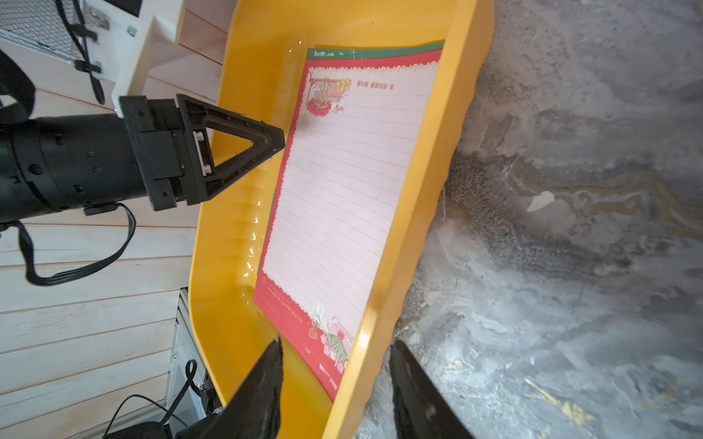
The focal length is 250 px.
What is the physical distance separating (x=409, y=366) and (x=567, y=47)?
16.4 cm

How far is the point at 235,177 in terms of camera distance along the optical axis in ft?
0.626

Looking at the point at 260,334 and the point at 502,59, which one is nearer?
the point at 502,59

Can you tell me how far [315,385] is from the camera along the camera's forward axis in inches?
8.84

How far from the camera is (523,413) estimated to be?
130 millimetres

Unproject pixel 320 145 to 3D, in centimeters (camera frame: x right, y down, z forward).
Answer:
(-1.7, -6.5, 24.1)

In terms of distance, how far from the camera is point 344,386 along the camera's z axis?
0.402 ft

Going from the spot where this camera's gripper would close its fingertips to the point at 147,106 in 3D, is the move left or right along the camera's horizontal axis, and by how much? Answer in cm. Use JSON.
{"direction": "left", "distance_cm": 11.3}

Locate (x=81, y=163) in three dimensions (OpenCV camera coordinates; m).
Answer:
(-0.152, -0.029, 0.146)

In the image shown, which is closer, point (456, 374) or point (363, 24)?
point (456, 374)

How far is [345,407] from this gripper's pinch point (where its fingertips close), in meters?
0.047

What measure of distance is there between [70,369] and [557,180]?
75.4 centimetres

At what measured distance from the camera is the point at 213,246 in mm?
293

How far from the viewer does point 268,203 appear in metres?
0.293

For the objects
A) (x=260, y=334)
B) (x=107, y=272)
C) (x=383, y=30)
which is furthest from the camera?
(x=107, y=272)

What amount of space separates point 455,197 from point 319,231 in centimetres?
12.4

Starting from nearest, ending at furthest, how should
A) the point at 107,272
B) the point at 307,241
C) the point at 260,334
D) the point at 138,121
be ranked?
the point at 138,121
the point at 307,241
the point at 260,334
the point at 107,272

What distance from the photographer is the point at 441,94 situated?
96 mm

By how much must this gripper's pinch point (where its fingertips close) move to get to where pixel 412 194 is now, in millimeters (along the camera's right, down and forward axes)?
(31, -59, 8)

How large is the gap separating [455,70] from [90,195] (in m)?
0.214

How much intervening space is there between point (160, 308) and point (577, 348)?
25.98 inches

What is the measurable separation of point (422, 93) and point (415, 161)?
0.310 ft

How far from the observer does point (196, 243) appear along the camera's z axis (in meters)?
0.282

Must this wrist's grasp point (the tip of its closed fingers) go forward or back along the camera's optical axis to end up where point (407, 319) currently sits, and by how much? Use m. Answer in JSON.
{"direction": "forward", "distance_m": 0.082}

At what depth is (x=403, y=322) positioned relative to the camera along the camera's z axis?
0.587ft

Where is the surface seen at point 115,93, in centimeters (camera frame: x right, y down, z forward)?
(-13.3, -6.9, 14.7)

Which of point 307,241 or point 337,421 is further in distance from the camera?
point 307,241
